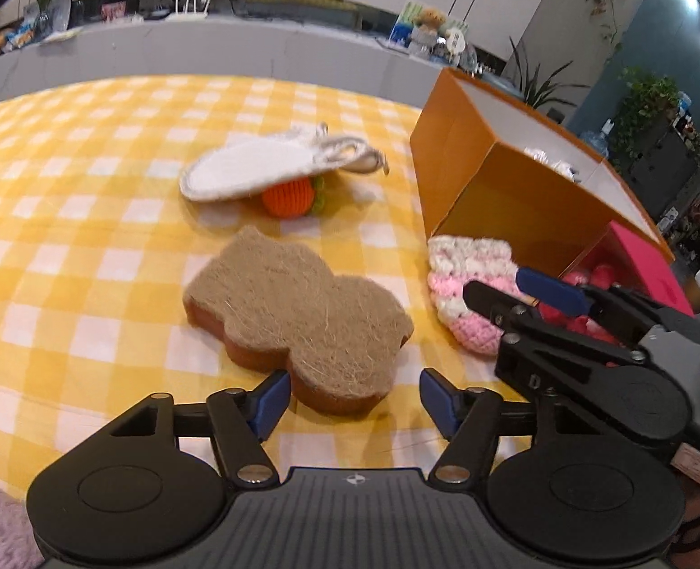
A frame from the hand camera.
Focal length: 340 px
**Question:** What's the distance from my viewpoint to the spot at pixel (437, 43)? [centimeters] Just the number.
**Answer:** 137

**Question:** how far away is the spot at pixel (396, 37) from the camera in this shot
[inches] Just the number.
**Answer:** 55

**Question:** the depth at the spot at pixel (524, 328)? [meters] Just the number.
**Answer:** 0.13

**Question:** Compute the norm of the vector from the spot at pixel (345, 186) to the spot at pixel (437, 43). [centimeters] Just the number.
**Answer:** 164

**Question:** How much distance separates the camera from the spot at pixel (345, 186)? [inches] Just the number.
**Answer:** 11

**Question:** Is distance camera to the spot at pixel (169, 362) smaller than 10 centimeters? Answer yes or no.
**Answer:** no

